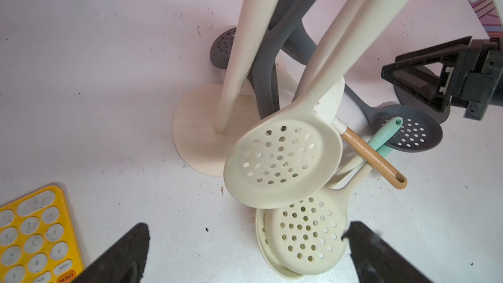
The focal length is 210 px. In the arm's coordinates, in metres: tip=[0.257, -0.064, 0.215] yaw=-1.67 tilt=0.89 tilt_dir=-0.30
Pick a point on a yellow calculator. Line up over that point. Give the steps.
Yellow calculator: at (25, 258)
Going straight down, the gripper lands at: (212, 219)
Gap right in the picture ~ -0.194 m
Gap up in the picture ~ -0.033 m
Picture right, in the arm's axes = (cos(yaw), sin(yaw)) = (cos(-1.67), sin(-1.67)) = (-0.099, -0.995)
Picture up, in the arm's axes = (-sin(yaw), cos(yaw)) = (0.995, -0.099)
Move = gap right * picture right + gap up * picture up = -0.194 * (-0.099, -0.995) + (-0.033) * (0.995, -0.099) = (-0.014, 0.196) m
Target = tip + move = (0.257, -0.064) + (-0.014, 0.196) = (0.243, 0.132) m
Length of the move = sqrt((-0.014)**2 + 0.196**2) = 0.196 m
Already lined up (within 0.02 m)? 0.196 >= 0.02, so no
